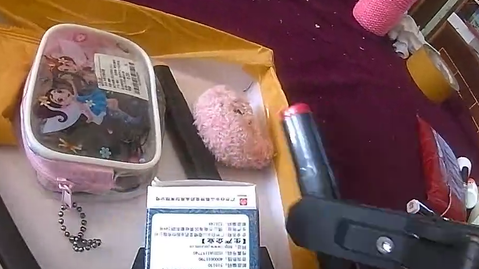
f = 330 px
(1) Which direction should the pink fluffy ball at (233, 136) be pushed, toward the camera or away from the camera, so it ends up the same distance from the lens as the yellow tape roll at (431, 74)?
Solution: away from the camera
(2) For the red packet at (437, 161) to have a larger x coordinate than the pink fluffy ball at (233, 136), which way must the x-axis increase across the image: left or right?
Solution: right
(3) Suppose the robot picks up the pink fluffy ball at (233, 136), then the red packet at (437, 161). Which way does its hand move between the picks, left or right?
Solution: right
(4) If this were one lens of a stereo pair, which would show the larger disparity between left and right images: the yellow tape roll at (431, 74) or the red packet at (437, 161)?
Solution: the red packet
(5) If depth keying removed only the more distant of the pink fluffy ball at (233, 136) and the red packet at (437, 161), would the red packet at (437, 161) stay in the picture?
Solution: no
